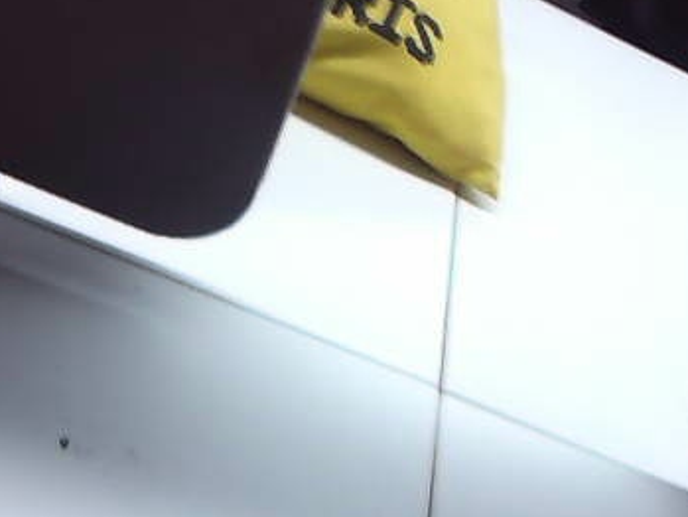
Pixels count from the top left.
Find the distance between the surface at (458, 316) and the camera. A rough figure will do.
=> The depth is 42 cm.
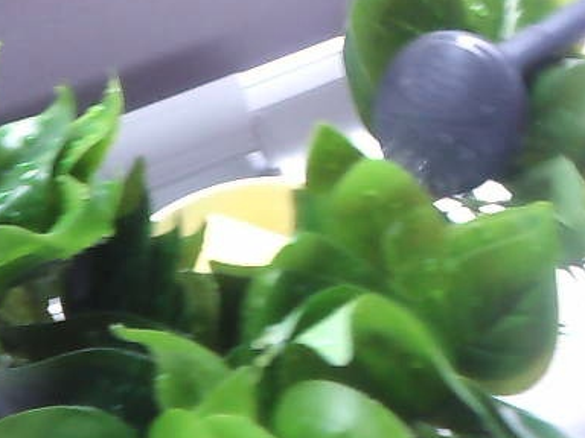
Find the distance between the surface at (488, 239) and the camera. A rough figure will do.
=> The depth is 19 cm.
